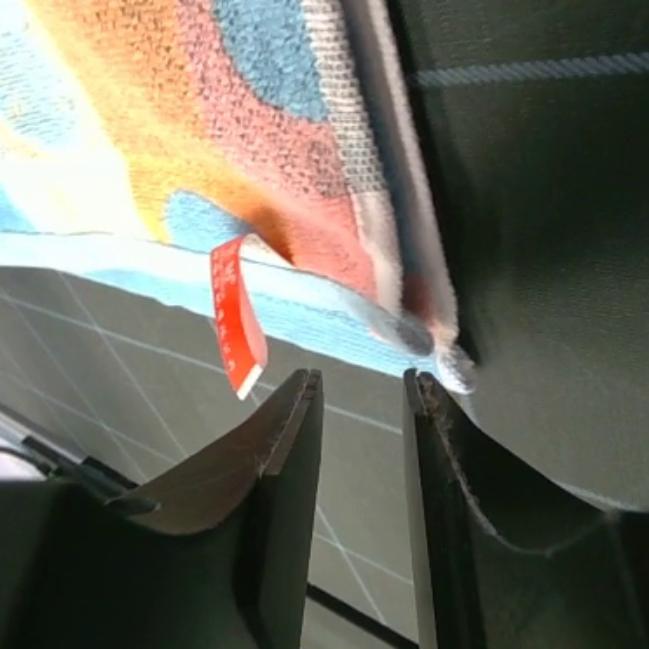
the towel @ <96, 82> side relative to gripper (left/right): left
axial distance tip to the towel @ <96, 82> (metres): 0.07
